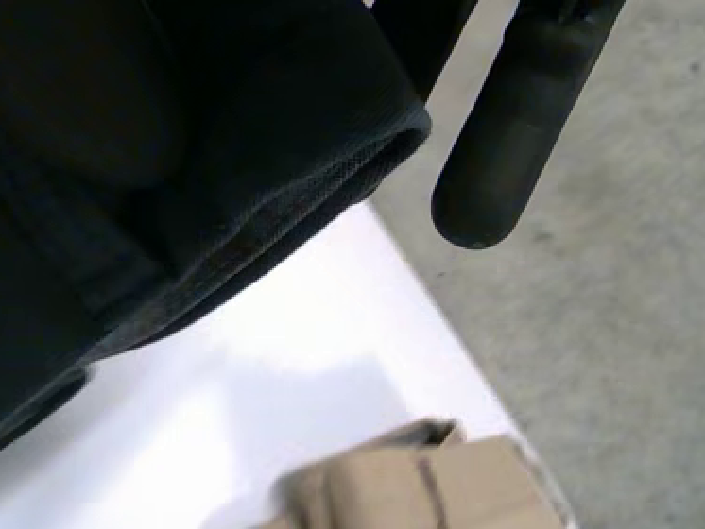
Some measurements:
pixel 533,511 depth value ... 39.4 centimeters
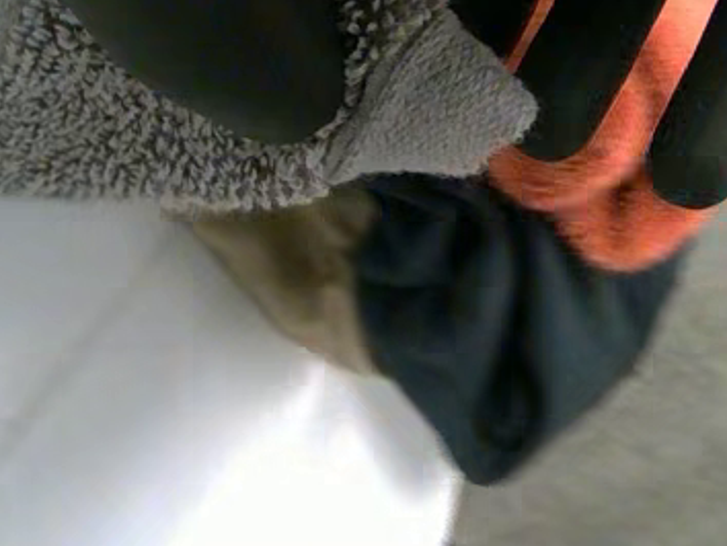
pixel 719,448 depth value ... 89.7 centimeters
